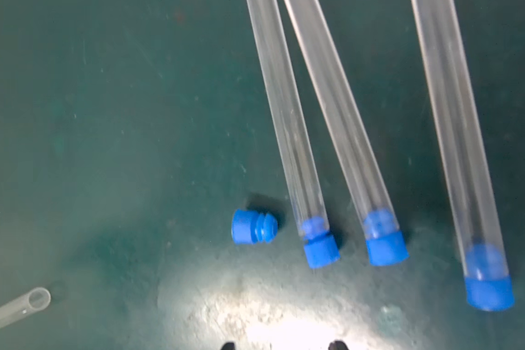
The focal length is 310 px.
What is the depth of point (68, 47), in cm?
21.1
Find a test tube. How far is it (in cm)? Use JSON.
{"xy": [474, 211], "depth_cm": 12.8}
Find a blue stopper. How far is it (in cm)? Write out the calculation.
Pixel: (254, 228)
Opposite edges: (232, 226), (277, 226)
Apparent span = 277 − 232 = 45 px
Real span ≈ 2.3 cm
Depth = focal length × real span / apparent span = 310 × 2.3 / 45 = 15.8 cm
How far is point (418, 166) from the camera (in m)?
0.135
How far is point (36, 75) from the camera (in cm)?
22.6
